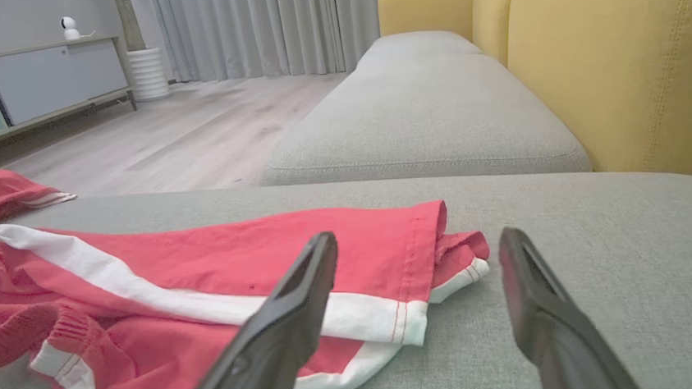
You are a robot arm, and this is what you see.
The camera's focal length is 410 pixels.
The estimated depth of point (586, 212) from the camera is 335mm.
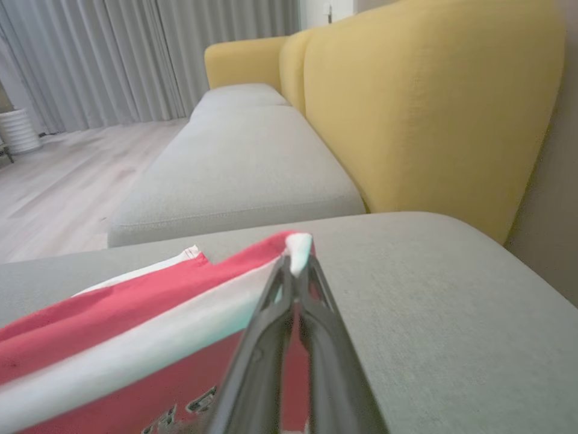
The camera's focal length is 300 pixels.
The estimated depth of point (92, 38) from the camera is 3136mm.
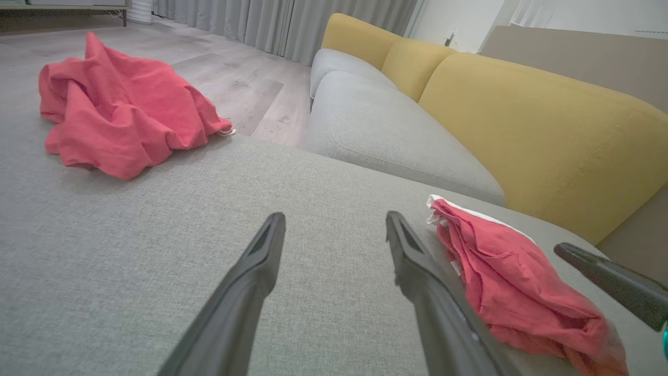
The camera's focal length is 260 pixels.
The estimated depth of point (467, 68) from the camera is 1198mm.
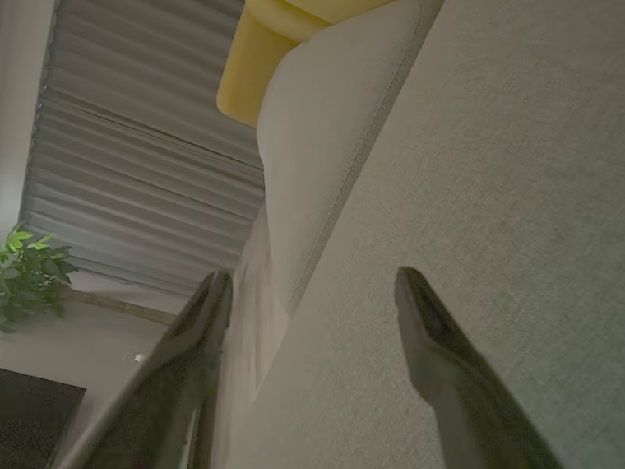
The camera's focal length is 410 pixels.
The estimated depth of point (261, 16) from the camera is 2063mm.
